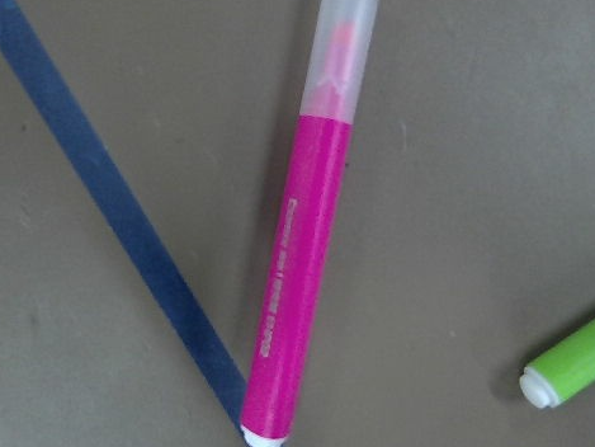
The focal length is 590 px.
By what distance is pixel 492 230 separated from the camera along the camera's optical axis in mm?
187

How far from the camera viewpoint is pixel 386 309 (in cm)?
18.5

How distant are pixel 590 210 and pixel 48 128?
0.168m

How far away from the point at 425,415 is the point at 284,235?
0.081m

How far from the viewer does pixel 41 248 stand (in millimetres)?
163

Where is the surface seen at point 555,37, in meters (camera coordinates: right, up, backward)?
(0.079, 0.057, -0.182)

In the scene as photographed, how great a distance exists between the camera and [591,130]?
0.189m

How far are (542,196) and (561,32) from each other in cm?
5.0

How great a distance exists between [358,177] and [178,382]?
0.271 feet

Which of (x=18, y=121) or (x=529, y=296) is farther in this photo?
(x=529, y=296)

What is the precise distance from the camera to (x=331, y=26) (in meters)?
0.162

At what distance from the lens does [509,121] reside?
0.601 ft

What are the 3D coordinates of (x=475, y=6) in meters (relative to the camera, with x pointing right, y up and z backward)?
(0.052, 0.064, -0.176)

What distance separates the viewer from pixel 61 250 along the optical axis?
0.164 metres

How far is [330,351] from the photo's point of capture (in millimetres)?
183

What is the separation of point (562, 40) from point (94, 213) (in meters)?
0.149

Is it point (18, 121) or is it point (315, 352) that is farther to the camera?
point (315, 352)

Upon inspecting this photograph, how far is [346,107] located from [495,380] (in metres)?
0.105

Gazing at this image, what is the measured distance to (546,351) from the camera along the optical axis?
0.197 m

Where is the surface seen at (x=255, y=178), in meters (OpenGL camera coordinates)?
(-0.012, 0.013, -0.171)
